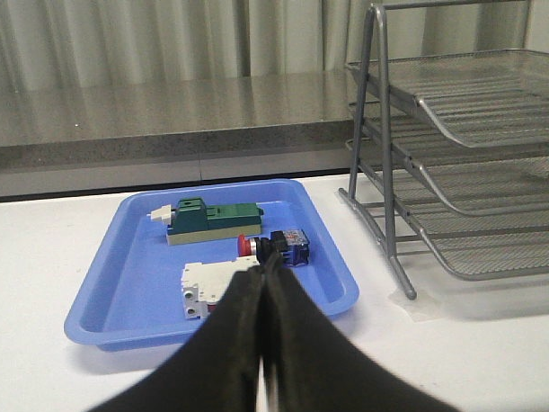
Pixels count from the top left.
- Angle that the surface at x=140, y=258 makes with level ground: 1°
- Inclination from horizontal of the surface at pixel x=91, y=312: 64°
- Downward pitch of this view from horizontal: 25°
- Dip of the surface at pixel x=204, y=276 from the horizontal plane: 1°
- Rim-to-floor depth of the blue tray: 1 in
